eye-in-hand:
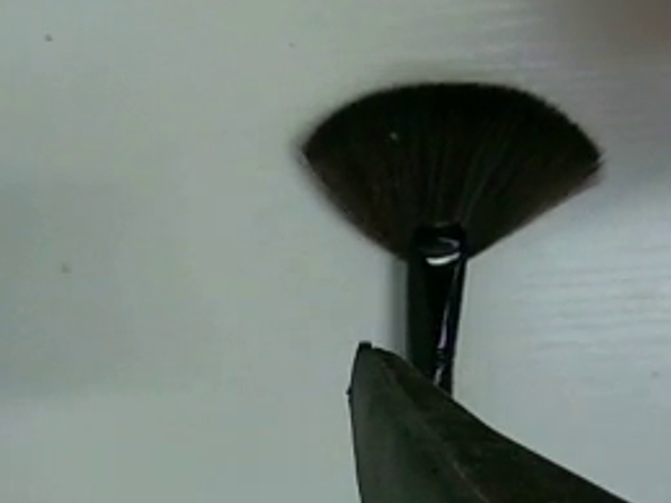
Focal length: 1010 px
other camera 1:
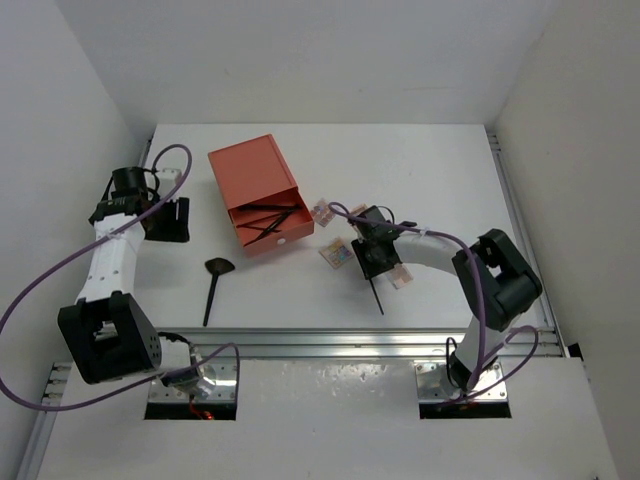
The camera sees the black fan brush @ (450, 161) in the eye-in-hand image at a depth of 27.9 centimetres.
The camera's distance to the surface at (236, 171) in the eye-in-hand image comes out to 28.2 centimetres.
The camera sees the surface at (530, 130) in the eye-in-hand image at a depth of 28.3 centimetres.
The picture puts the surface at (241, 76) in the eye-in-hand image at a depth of 27.3 centimetres.
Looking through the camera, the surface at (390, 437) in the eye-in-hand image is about 12.1 centimetres away.
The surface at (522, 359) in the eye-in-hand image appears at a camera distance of 31.2 centimetres.
